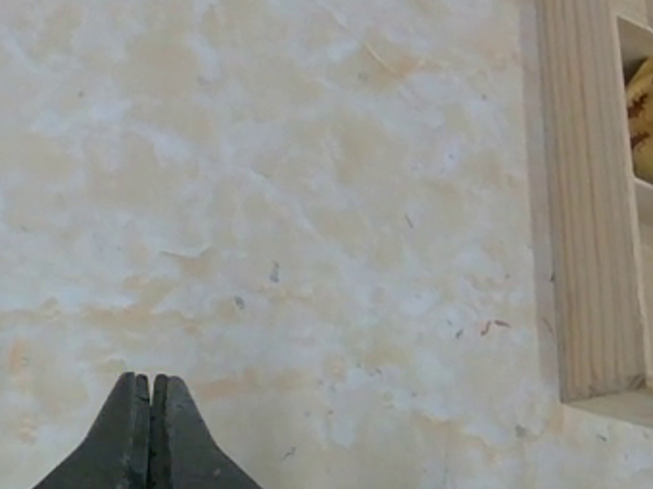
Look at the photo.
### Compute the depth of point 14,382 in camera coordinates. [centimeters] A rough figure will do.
30 centimeters.

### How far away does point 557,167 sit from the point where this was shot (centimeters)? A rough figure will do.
51 centimeters.

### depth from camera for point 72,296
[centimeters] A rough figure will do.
32 centimeters.

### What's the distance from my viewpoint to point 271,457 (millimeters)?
351 millimeters.

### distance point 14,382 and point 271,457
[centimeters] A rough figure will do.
12 centimeters.

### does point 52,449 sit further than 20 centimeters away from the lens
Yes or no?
Yes.

